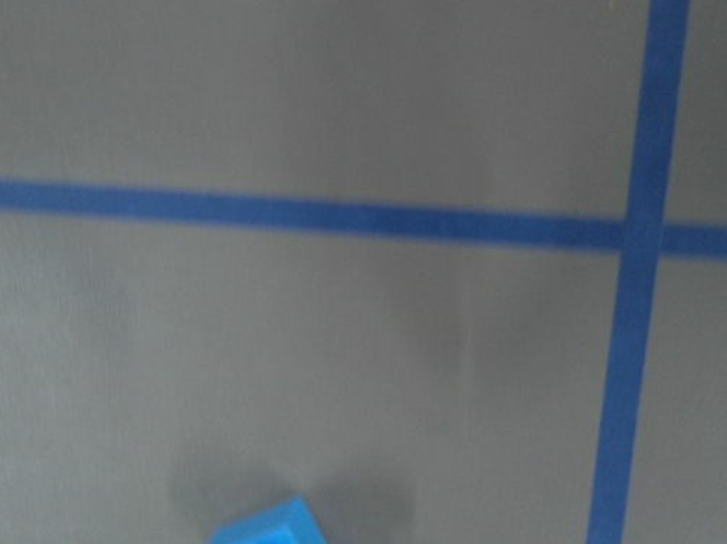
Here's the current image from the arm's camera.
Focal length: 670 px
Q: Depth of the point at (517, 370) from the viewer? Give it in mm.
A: Approximately 209 millimeters.
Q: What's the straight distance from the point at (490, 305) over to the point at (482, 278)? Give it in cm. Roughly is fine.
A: Approximately 1 centimeter.
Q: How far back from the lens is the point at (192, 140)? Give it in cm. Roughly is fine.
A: Approximately 20 centimeters.
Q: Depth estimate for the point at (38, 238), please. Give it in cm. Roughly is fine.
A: Approximately 22 centimeters.
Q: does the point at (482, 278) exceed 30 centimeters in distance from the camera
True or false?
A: False.
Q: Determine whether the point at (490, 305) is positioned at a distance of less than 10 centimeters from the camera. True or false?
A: False.
